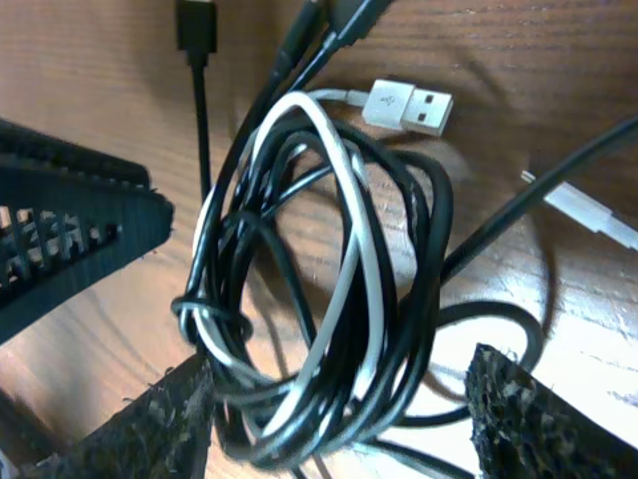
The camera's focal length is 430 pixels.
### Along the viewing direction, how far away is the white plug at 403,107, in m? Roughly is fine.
0.14

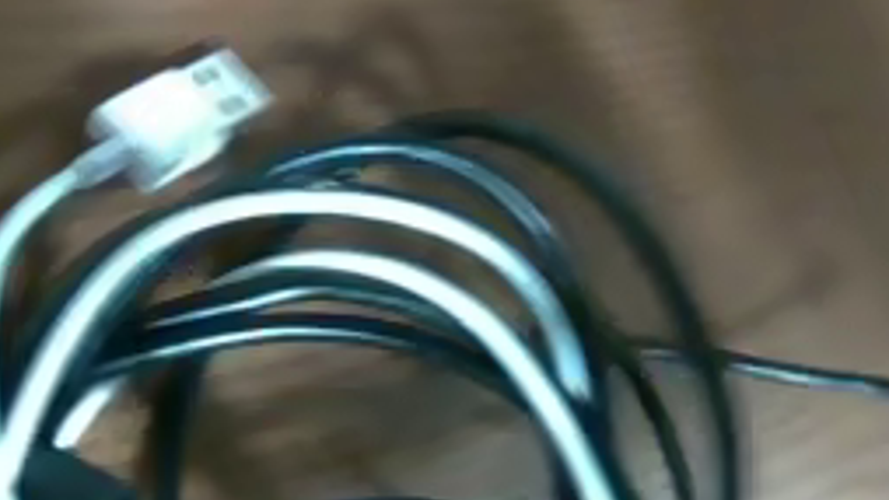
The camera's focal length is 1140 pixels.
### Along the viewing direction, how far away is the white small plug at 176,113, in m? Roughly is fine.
0.17

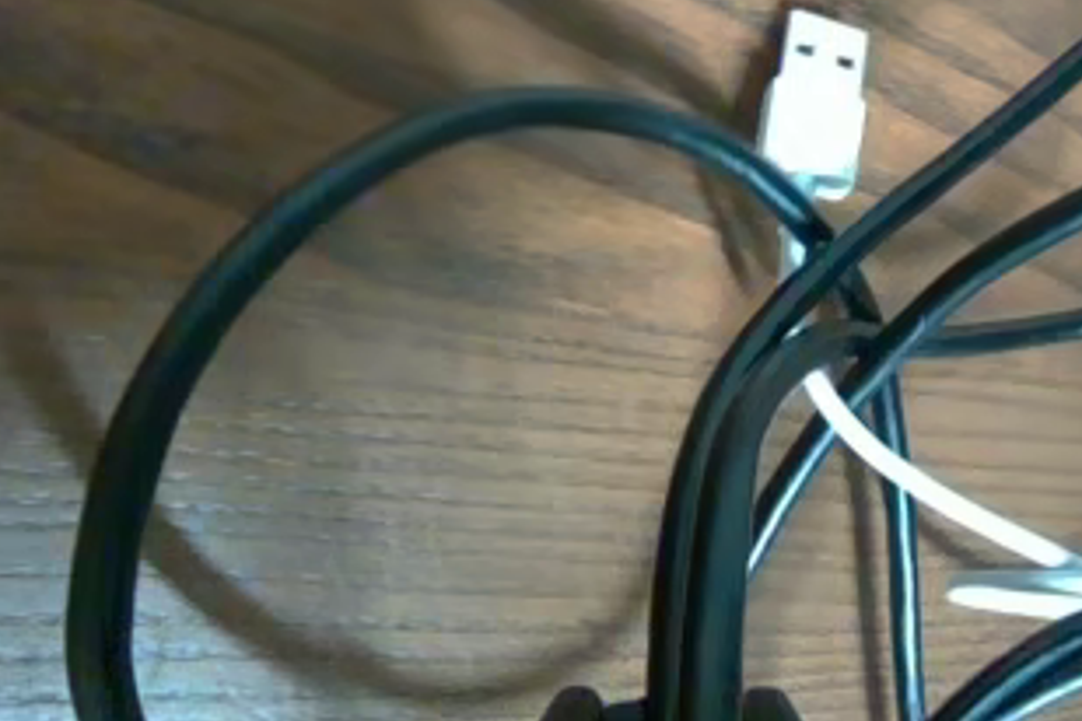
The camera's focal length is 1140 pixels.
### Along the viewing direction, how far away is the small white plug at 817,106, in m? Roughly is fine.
0.17

